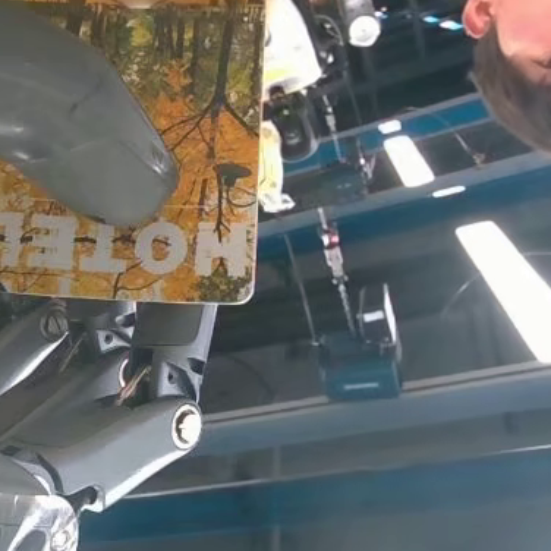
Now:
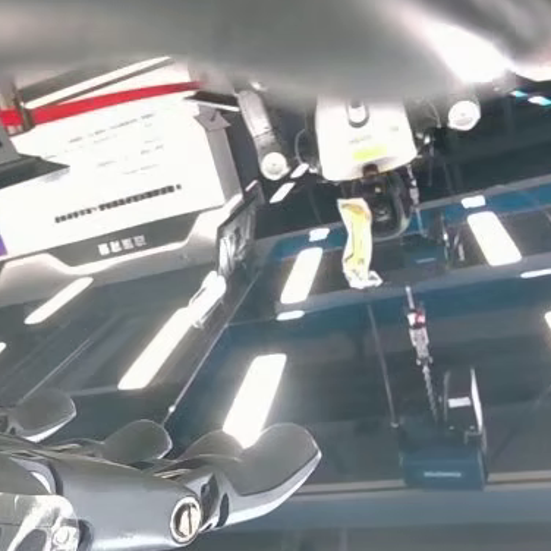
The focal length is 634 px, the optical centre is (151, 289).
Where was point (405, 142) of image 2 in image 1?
[309, 62]
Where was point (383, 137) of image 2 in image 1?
[286, 57]
